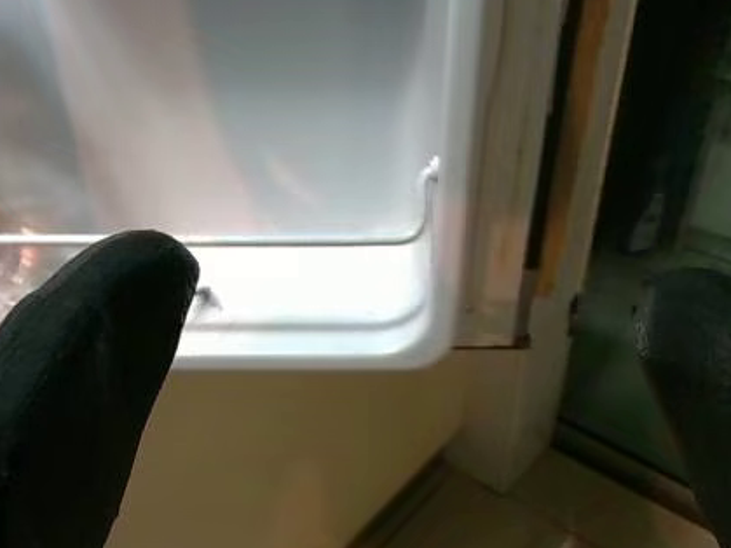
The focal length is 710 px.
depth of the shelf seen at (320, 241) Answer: Along the camera's viewing axis, the shelf seen at (320, 241) is 293 millimeters out.
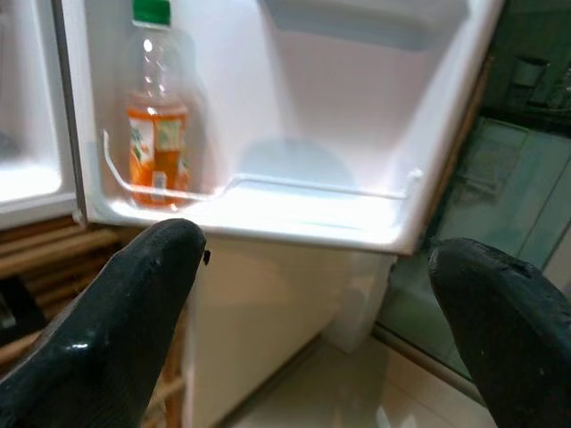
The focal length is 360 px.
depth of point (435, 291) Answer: Along the camera's viewing axis, point (435, 291) is 99 millimeters out.
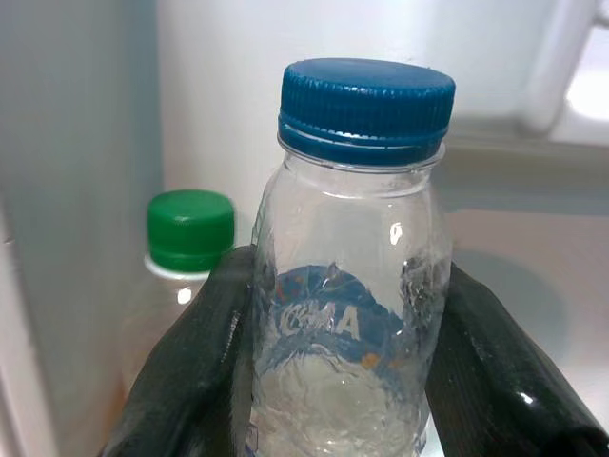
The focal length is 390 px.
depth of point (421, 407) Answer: Along the camera's viewing axis, point (421, 407) is 80 millimeters out.
